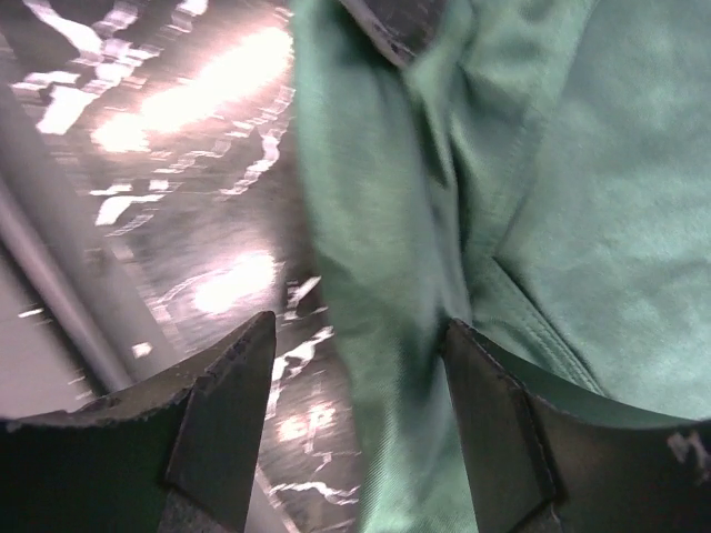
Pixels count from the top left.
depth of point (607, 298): 161 millimetres.
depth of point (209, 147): 149 millimetres.
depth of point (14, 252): 160 millimetres.
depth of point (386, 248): 145 millimetres.
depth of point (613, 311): 163 millimetres.
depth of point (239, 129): 147 millimetres.
